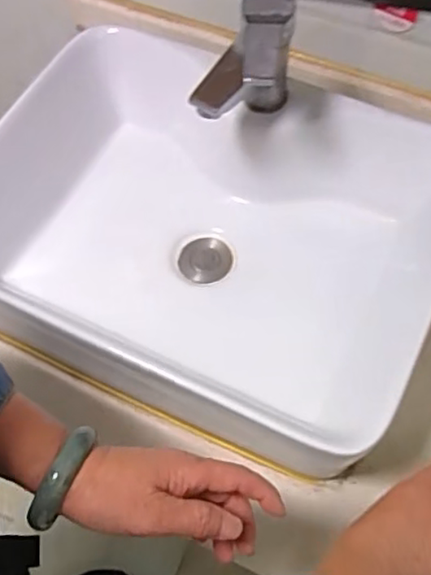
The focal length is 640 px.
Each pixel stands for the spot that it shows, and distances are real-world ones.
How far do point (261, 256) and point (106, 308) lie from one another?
18.4cm

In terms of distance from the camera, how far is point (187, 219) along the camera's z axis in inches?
29.36

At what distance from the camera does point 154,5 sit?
2.845 feet

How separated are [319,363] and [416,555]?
223mm

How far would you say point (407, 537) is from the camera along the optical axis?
482 mm

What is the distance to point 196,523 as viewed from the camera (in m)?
0.38

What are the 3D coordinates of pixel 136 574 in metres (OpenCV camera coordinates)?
(-0.160, 0.579, 1.265)

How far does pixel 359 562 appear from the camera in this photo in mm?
477

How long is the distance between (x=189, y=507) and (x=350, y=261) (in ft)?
1.31

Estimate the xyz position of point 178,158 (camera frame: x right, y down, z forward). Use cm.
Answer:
(-4.5, -15.5, 77.1)

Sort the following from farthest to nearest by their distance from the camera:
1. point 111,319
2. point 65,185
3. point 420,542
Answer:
point 65,185, point 111,319, point 420,542

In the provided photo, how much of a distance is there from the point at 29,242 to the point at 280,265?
0.934ft

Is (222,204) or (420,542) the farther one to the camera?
(222,204)

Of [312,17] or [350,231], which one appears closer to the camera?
[350,231]

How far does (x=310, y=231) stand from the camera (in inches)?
28.70

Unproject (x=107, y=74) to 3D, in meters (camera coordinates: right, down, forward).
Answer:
(-0.132, -0.261, 0.783)

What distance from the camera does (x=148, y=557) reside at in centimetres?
128.1

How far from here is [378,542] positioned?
0.48 meters

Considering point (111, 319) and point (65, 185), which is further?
point (65, 185)

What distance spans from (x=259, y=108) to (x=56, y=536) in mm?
998

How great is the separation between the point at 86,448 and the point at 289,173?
44.5cm

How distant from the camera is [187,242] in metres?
0.73

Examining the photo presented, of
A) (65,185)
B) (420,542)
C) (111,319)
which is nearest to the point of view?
(420,542)
